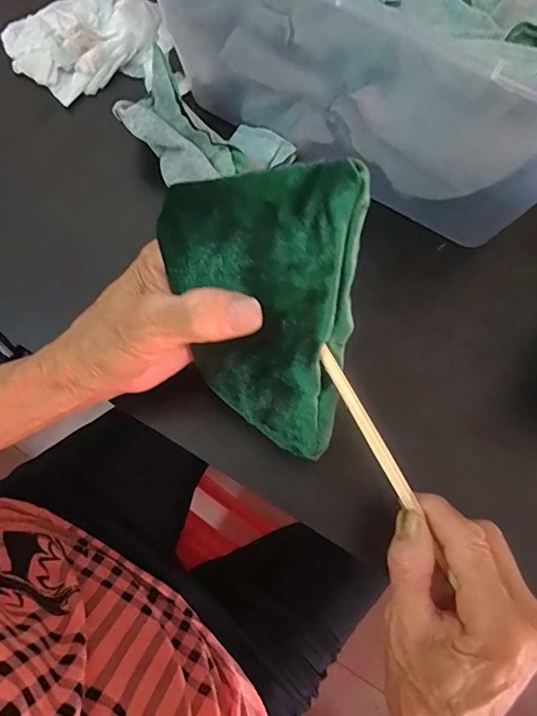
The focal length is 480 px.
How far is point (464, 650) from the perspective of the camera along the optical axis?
8.29 inches

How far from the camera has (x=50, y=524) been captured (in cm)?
41.8

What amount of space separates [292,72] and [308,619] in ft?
1.524

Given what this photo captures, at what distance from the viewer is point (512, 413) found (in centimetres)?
33.1

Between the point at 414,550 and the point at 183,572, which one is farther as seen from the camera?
the point at 183,572

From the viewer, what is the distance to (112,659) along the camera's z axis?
0.310 metres

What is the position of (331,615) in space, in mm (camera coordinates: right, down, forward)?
(63, 257, 468)

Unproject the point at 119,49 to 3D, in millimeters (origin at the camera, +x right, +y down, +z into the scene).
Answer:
(-114, -234, 383)

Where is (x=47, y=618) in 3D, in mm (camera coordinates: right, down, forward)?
(-146, 172, 305)

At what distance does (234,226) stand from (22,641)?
25.3cm

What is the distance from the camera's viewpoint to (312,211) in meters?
0.196

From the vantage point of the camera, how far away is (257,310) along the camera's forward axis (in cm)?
20.8

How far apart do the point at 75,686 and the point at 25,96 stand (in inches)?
16.68

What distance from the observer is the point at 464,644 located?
21.2cm

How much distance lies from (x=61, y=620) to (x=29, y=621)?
2.6cm

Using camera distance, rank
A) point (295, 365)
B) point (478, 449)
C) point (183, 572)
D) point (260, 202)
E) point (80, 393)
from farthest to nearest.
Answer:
point (183, 572) > point (478, 449) > point (80, 393) > point (295, 365) > point (260, 202)

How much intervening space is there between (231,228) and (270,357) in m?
0.063

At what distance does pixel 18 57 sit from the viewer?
15.14 inches

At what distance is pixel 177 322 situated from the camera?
0.209m

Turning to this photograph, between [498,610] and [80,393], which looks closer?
[498,610]

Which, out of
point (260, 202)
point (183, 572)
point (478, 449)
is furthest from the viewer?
point (183, 572)

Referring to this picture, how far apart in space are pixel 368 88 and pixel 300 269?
0.140m

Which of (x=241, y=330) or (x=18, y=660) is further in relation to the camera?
(x=18, y=660)
